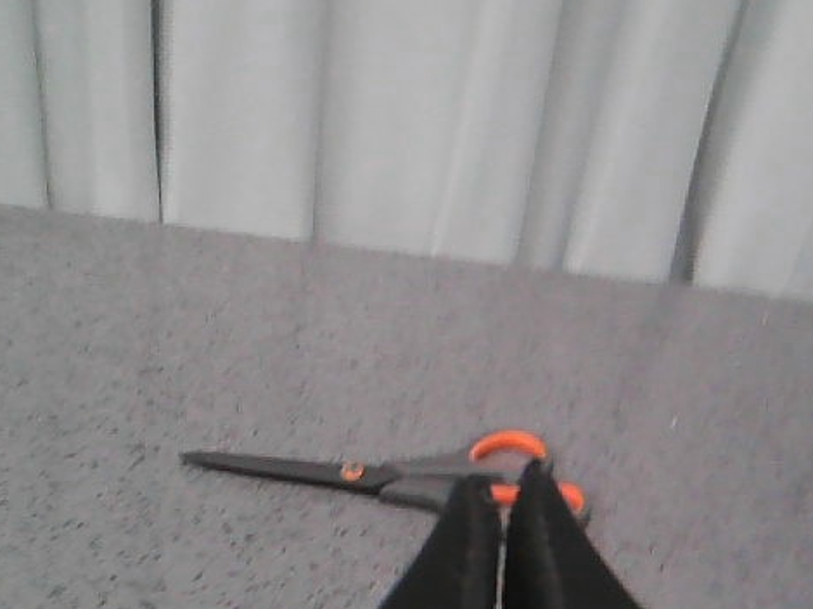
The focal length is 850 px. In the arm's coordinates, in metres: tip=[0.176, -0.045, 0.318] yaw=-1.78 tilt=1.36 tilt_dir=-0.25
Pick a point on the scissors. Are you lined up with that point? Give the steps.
Scissors: at (412, 483)
Going straight down, the gripper lands: below the picture
Error right in the picture ≈ 0.002 m
Error up in the picture ≈ 0.224 m
Picture right, in the arm's axes = (cos(yaw), sin(yaw)) = (cos(-1.78), sin(-1.78)) = (-0.208, -0.978)
Picture up, in the arm's axes = (-sin(yaw), cos(yaw)) = (0.978, -0.208)
Move = error right × picture right + error up × picture up = 0.002 × (-0.208, -0.978) + 0.224 × (0.978, -0.208) = (0.219, -0.049) m
Goal = tip + move = (0.176, -0.045) + (0.219, -0.049) = (0.395, -0.094) m
Length of the move = √(0.219² + (-0.049)²) = 0.224 m
Lined up (within 0.02 m)? 0.224 ≥ 0.02, so no
